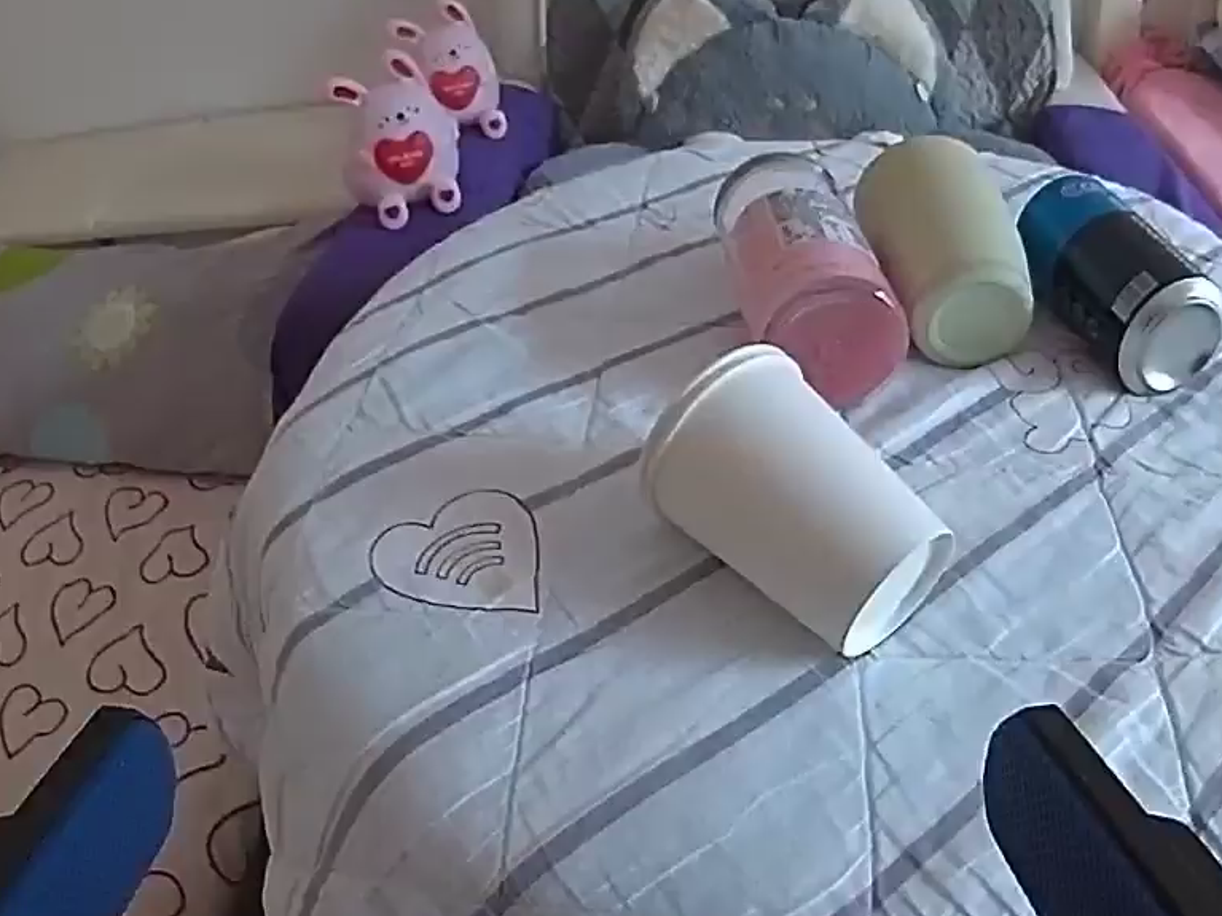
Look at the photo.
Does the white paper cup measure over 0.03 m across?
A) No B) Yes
B) Yes
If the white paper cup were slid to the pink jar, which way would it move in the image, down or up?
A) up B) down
A) up
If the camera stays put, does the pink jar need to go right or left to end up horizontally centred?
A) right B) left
B) left
